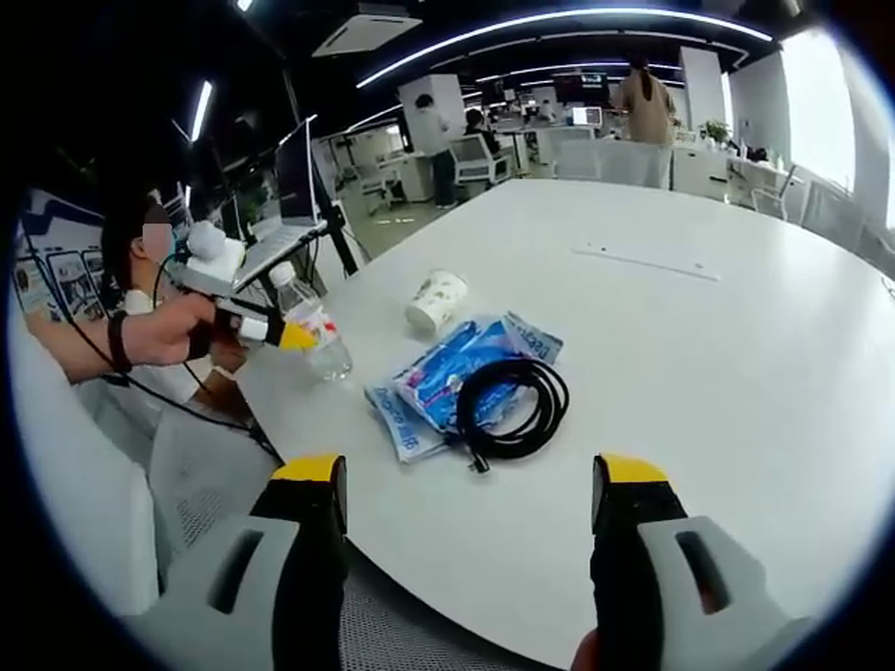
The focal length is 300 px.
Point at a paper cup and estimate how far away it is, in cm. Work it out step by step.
Location: (442, 292)
Edge pixels: (417, 329), (454, 274)
Size in the image = sqrt((454 - 417)^2 + (329 - 274)^2) = 66 px
Actual size: about 9.7 cm
Depth = focal length * actual size / size in the image = 300 * 9.7 / 66 = 44.1 cm
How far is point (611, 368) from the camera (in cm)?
30.6
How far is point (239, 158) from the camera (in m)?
3.629
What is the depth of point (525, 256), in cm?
55.5
